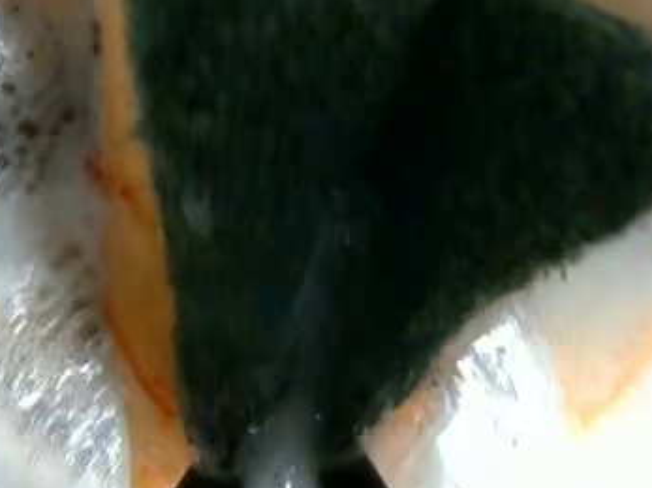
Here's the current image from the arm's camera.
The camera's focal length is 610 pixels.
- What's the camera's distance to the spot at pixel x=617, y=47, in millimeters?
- Its depth is about 78 mm.
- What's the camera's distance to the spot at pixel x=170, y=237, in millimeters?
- Its depth is about 82 mm.
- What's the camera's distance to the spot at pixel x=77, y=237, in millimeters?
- Its depth is about 81 mm.
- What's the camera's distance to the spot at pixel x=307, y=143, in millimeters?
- Its depth is about 79 mm.
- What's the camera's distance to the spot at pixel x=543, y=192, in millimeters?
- Its depth is about 86 mm.
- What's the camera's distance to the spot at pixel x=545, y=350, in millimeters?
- Its depth is about 97 mm.
